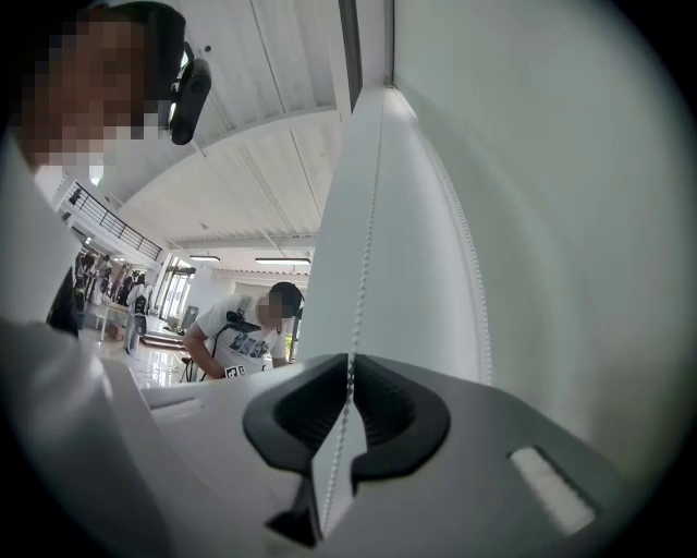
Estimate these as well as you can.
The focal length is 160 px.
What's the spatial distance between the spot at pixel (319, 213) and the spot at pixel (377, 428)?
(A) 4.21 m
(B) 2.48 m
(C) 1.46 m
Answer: B
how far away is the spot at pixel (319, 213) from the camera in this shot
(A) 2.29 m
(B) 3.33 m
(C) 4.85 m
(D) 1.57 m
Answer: A
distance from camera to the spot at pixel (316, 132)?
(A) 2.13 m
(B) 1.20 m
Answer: B
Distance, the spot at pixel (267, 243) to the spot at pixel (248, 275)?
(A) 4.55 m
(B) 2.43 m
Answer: B
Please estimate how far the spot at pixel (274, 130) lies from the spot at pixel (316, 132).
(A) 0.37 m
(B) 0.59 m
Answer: A
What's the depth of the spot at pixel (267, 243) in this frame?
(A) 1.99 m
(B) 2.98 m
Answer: B
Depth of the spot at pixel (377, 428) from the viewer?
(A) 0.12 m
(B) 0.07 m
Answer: B
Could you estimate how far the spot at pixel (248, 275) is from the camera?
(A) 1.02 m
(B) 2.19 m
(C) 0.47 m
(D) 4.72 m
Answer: D
